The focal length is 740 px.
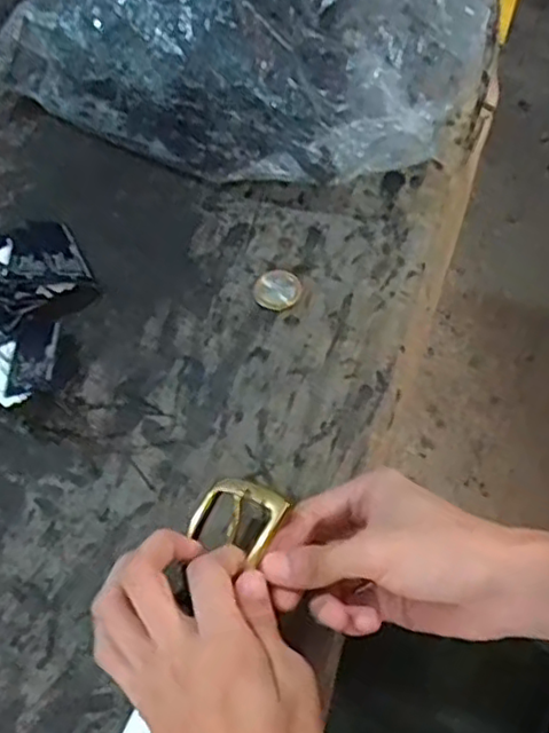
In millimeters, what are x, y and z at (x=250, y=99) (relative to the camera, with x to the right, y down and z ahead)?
(-14, -157, 462)

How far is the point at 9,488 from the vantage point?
41.6 cm

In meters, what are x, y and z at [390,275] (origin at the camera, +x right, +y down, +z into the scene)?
(0.074, -0.057, 0.480)

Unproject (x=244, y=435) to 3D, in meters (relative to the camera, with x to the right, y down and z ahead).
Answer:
(-0.017, 0.041, 0.429)

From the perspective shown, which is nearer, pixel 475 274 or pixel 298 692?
pixel 298 692

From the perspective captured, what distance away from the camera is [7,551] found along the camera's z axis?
399 millimetres

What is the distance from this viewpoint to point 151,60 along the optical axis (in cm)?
47.8

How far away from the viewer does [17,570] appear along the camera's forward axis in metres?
0.394

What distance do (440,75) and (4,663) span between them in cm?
46.7

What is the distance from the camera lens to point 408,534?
0.331 m

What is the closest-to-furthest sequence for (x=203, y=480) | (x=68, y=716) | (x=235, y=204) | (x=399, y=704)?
(x=68, y=716) < (x=203, y=480) < (x=399, y=704) < (x=235, y=204)

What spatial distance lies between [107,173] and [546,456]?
97.3 centimetres

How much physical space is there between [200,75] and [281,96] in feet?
0.168

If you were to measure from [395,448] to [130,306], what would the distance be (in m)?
0.856

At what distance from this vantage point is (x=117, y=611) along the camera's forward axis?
12.71 inches

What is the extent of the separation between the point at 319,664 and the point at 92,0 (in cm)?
42.7

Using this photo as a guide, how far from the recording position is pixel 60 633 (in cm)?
37.6

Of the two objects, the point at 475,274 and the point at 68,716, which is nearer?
the point at 68,716

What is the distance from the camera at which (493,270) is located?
141.1cm

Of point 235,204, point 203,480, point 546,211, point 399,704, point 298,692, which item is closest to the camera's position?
point 298,692

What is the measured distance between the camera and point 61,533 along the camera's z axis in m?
0.404

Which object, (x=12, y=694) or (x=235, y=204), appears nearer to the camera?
(x=12, y=694)

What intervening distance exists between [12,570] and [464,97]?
437mm
